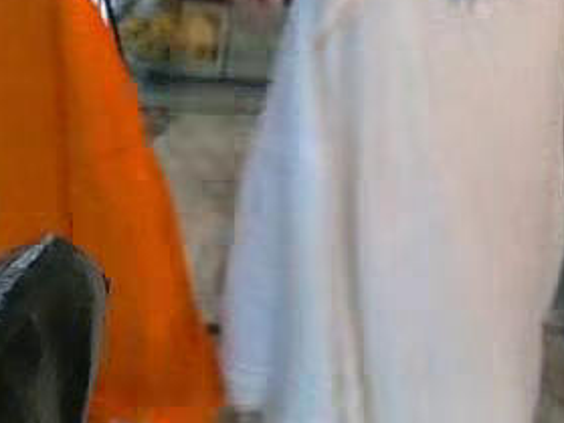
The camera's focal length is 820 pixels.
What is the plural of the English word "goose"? Geese
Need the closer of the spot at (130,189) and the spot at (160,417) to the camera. spot at (130,189)
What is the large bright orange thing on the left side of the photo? A hanging piece of clothing
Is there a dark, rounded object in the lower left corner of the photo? Yes, there is.
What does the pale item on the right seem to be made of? It seems to be made of soft fabric.
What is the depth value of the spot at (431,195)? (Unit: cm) 52
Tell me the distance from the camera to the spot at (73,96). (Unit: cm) 38
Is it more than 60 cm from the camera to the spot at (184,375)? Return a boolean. false
